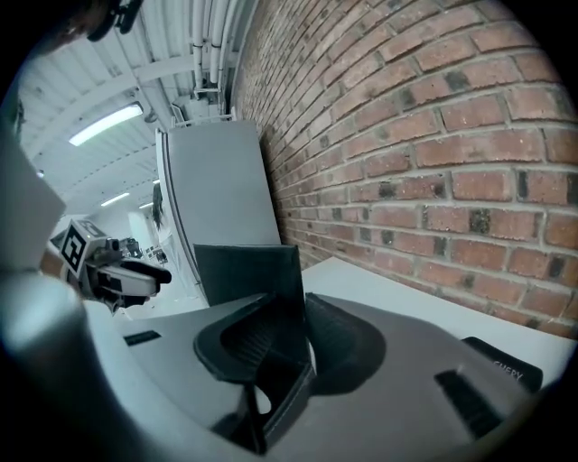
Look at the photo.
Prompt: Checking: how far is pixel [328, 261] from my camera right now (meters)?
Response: 0.485 meters

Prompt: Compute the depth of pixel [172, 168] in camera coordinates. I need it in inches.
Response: 20.3 inches

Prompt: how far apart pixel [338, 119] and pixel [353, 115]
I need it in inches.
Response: 2.1 inches

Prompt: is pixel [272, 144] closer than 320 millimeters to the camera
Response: No

